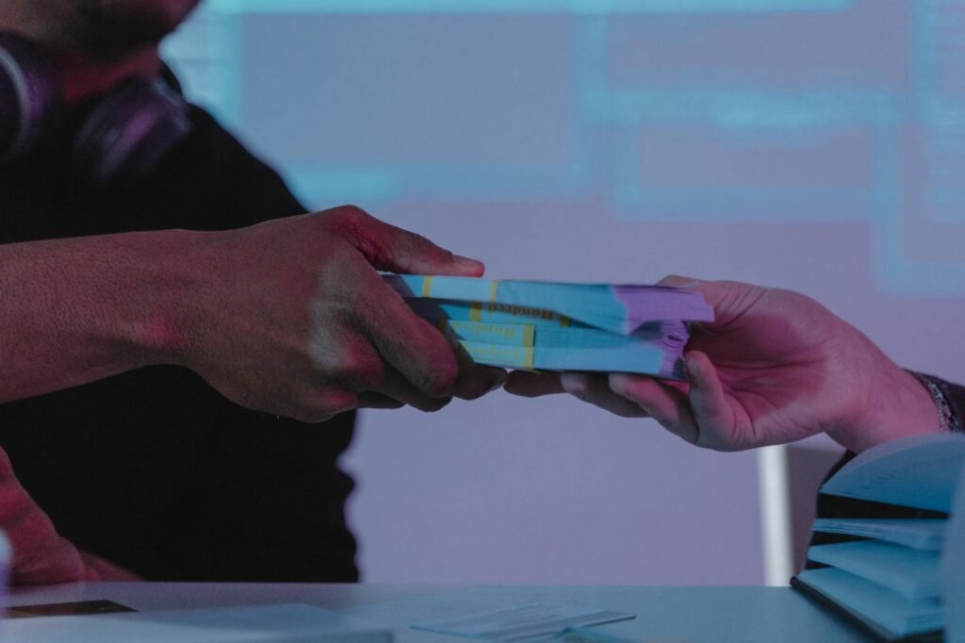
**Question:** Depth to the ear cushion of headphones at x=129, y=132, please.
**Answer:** 93.6 centimetres

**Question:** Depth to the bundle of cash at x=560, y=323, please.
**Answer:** 64.8 centimetres

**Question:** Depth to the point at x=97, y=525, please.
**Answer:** 102.8 centimetres

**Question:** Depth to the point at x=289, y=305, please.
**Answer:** 68.6 centimetres

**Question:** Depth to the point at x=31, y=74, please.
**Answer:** 87.6 centimetres

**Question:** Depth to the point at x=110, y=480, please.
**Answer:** 102.6 centimetres

